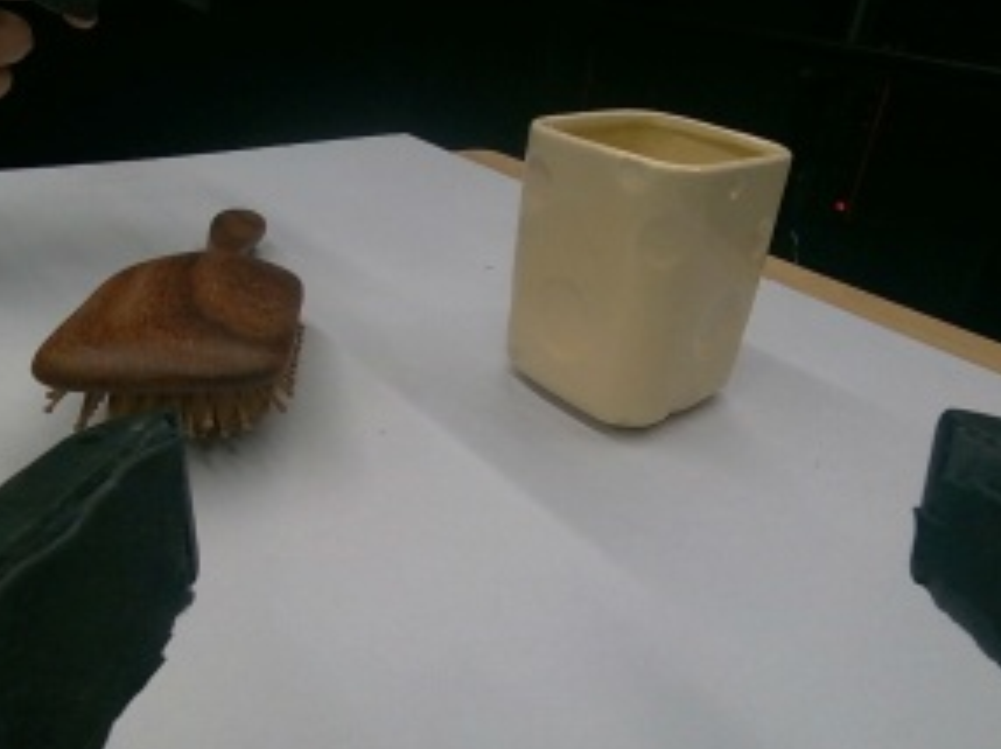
How long is the cup at its longest point? Round it.
13 cm.

Does the cup fit in 5.6 cm of space side to side?
No.

Compute the depth of the cup in camera coordinates. Round it.
25 cm.

